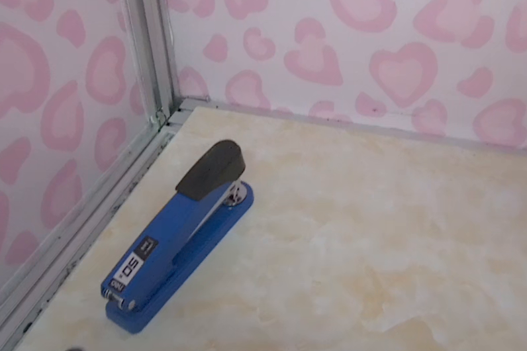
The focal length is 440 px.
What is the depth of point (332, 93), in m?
0.53
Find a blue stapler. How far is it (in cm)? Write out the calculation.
Pixel: (195, 219)
Edges: (155, 215), (204, 258)
Span in the image = √((204 − 155)² + (258 − 215)²) = 65 px
True span ≈ 5.3 cm
Depth = focal length × true span ÷ span in the image = 440 × 5.3 ÷ 65 = 35.9 cm
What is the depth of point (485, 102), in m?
0.49
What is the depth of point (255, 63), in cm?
53.2
